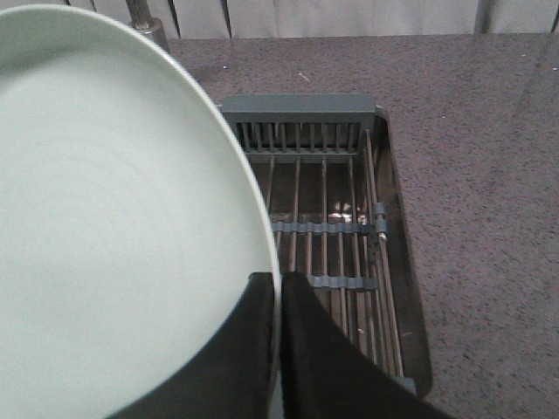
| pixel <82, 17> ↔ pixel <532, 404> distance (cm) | 33.8 |
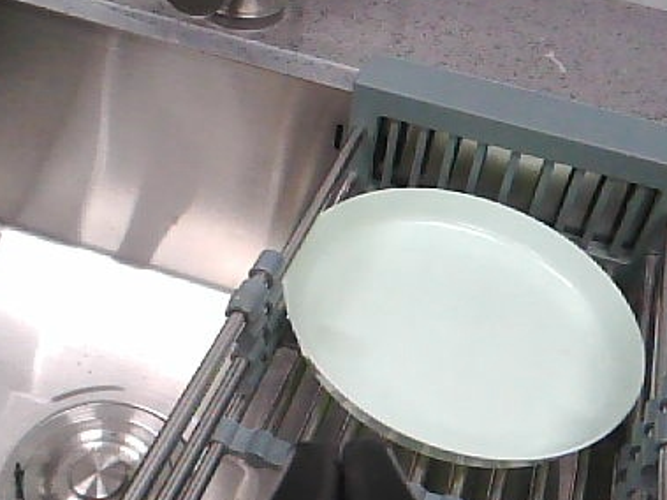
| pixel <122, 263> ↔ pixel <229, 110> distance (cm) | 16.1 |
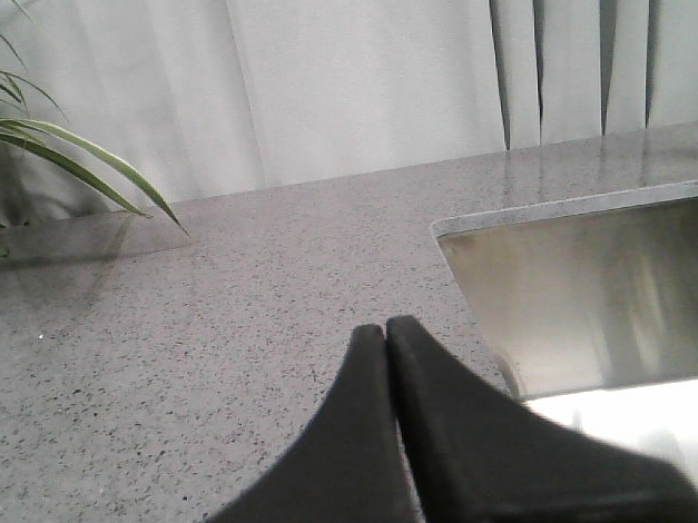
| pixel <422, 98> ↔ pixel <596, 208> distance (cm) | 22.9 |
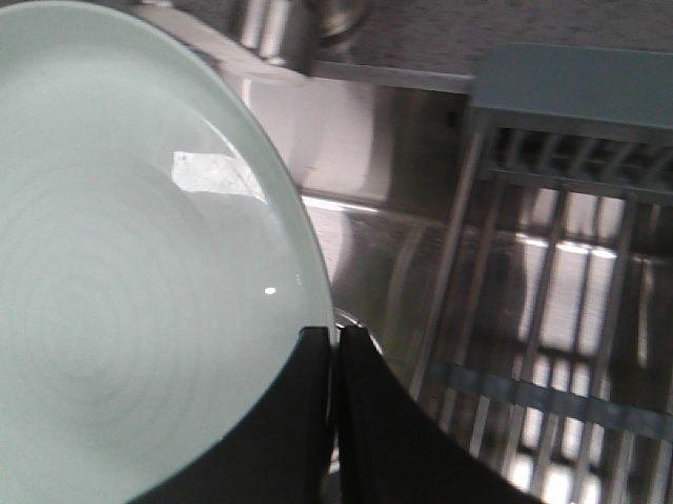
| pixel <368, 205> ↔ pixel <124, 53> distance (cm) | 29.8 |
